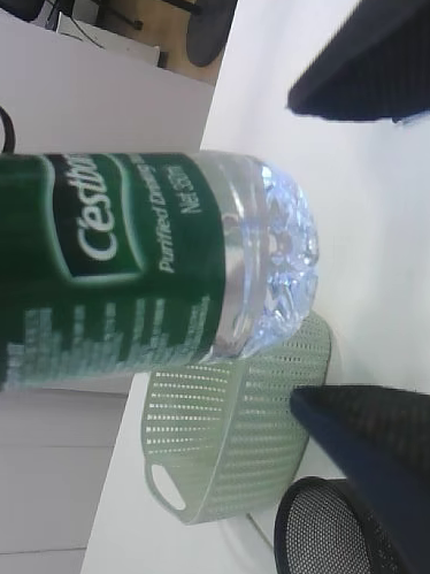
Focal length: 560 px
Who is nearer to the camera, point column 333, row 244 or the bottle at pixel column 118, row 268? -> It's the bottle at pixel column 118, row 268.
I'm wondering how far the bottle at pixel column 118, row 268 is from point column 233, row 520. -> Estimated: 0.521 m.
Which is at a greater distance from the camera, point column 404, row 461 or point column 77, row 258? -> The more distant is point column 77, row 258.
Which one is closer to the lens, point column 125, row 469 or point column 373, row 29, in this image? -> Should be point column 373, row 29.
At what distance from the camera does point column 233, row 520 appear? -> Maybe 0.581 m.
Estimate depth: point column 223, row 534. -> That's 0.593 m.
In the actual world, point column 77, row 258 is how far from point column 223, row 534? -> Roughly 0.544 m.
